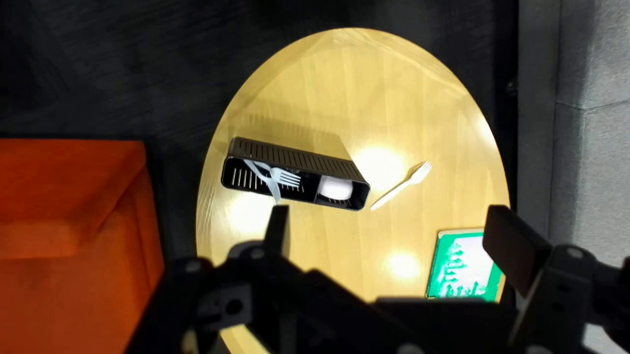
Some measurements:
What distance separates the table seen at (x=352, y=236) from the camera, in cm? 83.9cm.
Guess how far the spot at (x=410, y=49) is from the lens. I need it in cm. 65.9cm.
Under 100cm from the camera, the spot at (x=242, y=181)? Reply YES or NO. YES.
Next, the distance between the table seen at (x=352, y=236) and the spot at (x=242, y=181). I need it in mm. 312mm.
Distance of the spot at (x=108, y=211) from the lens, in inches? 31.8in.
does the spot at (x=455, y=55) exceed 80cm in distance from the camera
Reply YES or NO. YES.
